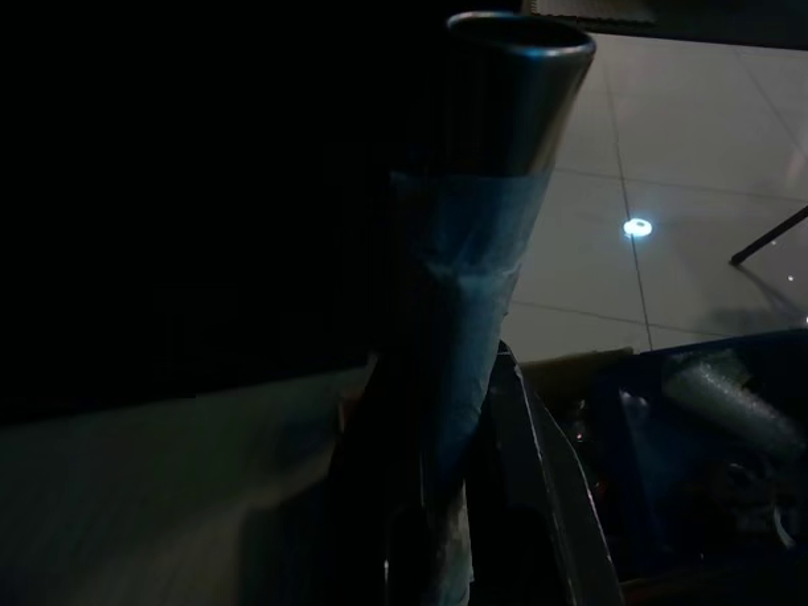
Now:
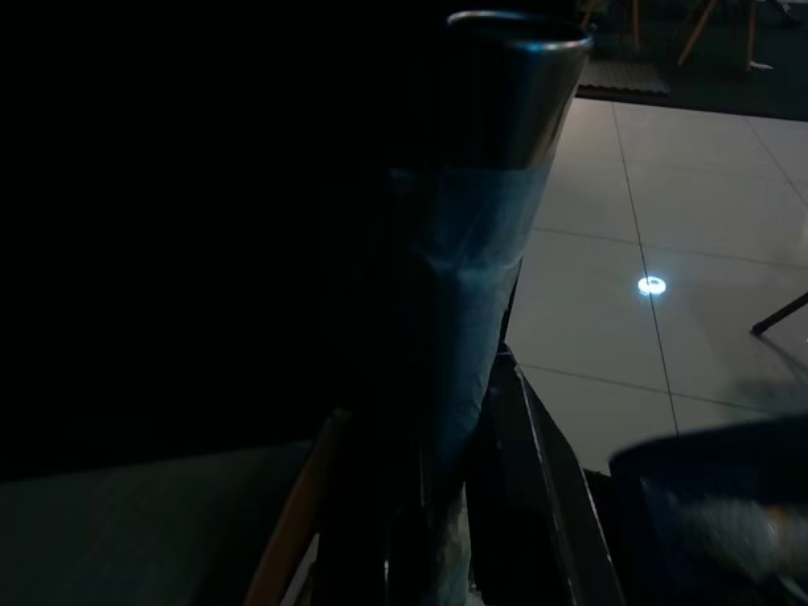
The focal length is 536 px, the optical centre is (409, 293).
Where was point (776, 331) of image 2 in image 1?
[754, 260]
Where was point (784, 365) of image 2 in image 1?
[761, 295]
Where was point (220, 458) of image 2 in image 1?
[202, 398]
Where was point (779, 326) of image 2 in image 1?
[757, 255]
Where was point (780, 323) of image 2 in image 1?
[758, 252]
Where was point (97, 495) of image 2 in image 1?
[80, 437]
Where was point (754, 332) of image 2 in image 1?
[733, 263]
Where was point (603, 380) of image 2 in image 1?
[583, 313]
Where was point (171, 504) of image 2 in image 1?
[154, 444]
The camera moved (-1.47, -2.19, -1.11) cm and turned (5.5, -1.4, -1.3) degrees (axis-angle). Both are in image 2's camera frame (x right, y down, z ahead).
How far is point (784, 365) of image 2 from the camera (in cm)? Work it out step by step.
Match in image 1: (761, 295)
Lens distortion: small
With the camera's turn undone = (761, 295) rotated by (-5.5, 1.4, 1.3) degrees = (781, 355)
Disparity in y = 355 - 365 = -10 px
Pixels from centre = 355 - 293 = 62 px
Depth = (focal length · move down - pixels from centre · move ahead) / disparity = (536 · (-2.19) - 62 · (-1.11)) / (-10) = (-1173.84 - (-68.82)) / (-10) = -1105.02 / (-10) = 110.5 cm
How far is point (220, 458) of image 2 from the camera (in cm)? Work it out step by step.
Match in image 1: (202, 398)
Lens distortion: small
With the camera's turn undone = (202, 398) rotated by (-5.5, 1.4, 1.3) degrees = (209, 447)
Disparity in x = 209 - 220 = -11 px
Pixels from centre = 209 - 409 = -200 px
Depth = (focal length · move right - pixels from centre · move ahead) / disparity = (536 · (-1.47) - (-200) · (-1.11)) / (-11) = (-787.92 - 222) / (-11) = -1009.92 / (-11) = 91.8 cm
